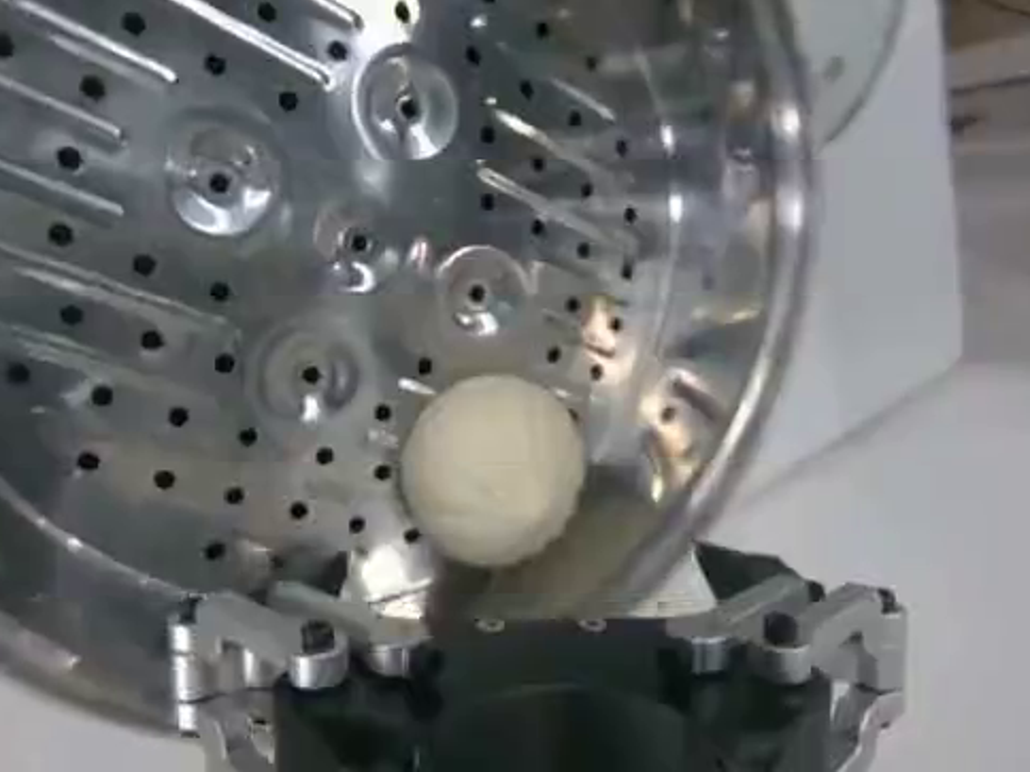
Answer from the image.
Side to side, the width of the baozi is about 7.2 cm.
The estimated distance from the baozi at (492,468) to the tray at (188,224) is 13.5 cm.
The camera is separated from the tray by 23.4 cm.
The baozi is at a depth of 26.5 cm.
